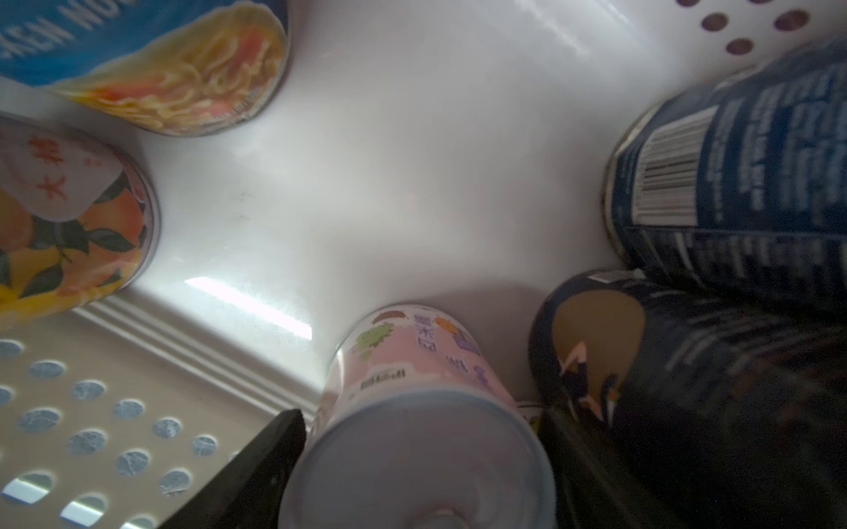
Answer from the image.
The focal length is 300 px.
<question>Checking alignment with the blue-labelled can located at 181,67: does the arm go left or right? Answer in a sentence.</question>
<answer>It's left for the blue-labelled can located at 181,67.</answer>
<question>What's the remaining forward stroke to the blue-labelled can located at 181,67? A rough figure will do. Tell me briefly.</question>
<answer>Something like 3 cm.</answer>
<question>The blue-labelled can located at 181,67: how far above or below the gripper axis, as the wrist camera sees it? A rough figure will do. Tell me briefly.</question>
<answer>10 cm up.</answer>
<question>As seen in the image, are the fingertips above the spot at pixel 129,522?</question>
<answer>Yes.</answer>
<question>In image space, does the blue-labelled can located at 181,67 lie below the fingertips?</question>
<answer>No.</answer>
